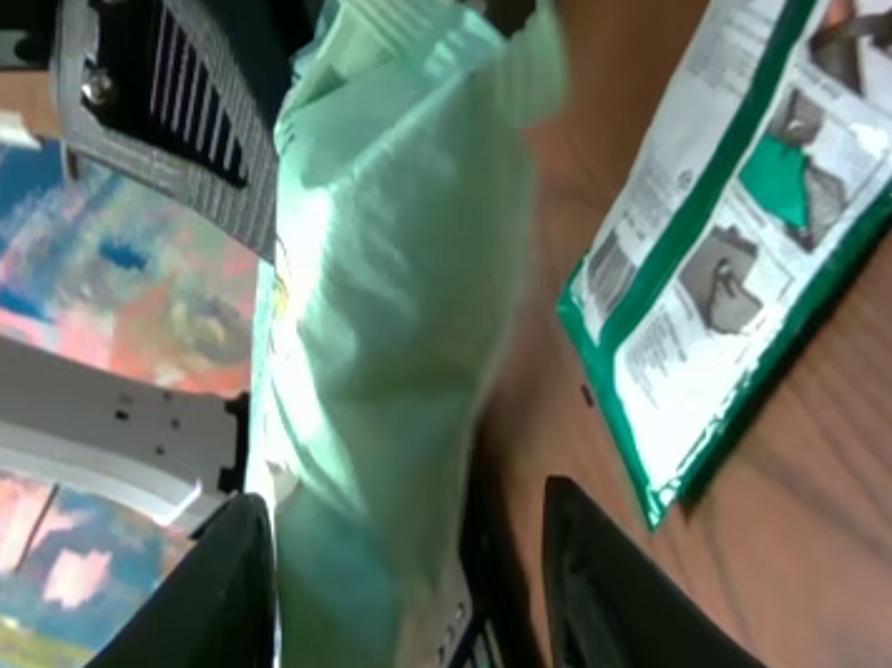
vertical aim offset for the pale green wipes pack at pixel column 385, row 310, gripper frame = up: 36 millimeters
